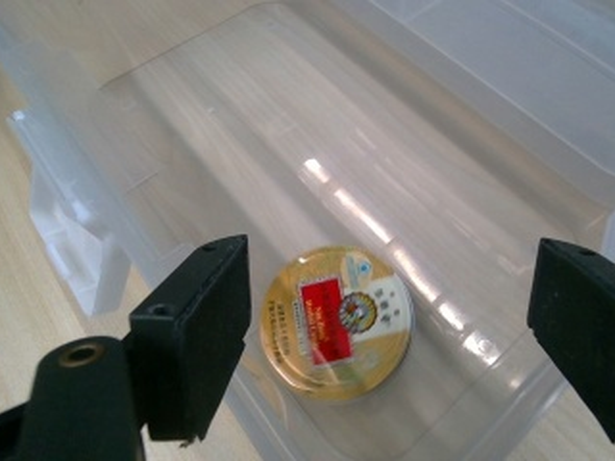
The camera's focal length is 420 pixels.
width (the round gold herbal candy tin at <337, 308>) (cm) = 7.0
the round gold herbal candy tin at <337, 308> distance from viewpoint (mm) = 192
